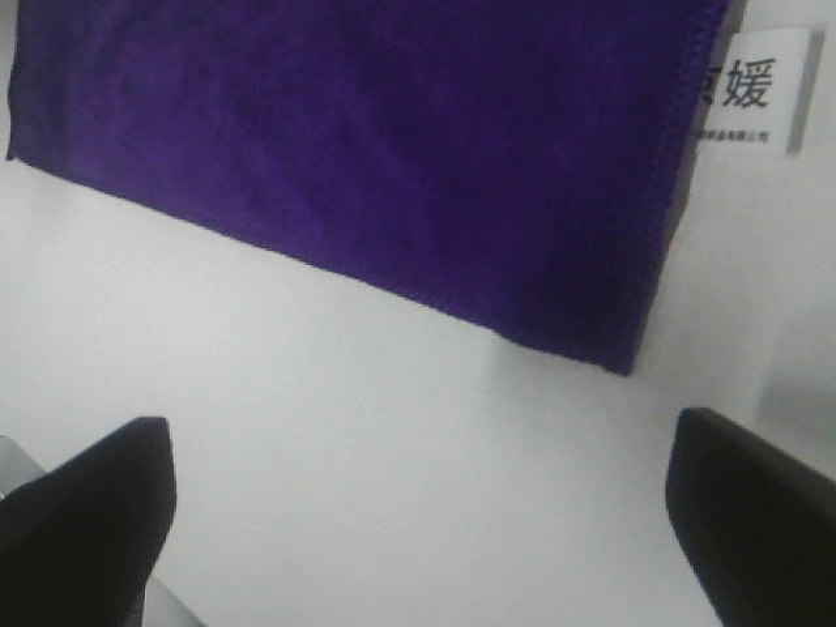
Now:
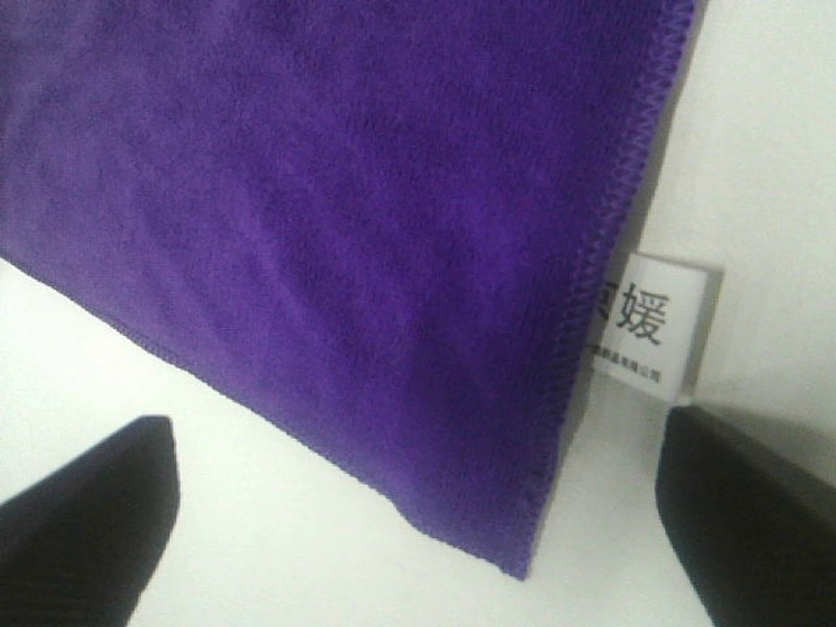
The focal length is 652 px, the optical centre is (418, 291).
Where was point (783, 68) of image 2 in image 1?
out of view
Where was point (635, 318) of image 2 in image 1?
[741, 90]
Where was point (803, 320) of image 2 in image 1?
out of view
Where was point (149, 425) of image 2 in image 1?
on the gripper
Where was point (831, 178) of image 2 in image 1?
out of view
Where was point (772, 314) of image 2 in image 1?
out of view
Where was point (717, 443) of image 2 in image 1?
on the gripper
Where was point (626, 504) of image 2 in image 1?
[733, 273]
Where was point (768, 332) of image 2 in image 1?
out of view
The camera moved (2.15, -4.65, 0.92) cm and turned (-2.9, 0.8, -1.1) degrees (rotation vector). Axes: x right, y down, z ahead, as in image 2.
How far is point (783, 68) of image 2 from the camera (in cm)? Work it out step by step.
Match in image 1: out of view, so can't triangulate
Depth ≈ 9.2 cm
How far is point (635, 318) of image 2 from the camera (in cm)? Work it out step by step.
Match in image 1: (741, 90)
Lens distortion: small
With the camera's turn undone = (741, 90) rotated by (2.9, -0.8, 1.1) degrees = (739, 61)
Parallax in y = 61 − 318 = -257 px
Pixels from centre = 61 − 291 = -230 px
Depth = (focal length × move down − pixels from centre × move ahead) ÷ parallax = (652 × (-4.65) − (-230) × 0.92) ÷ (-257) = (-3031.8 − (-211.6)) ÷ (-257) = -2820.2 ÷ (-257) = 11.0 cm
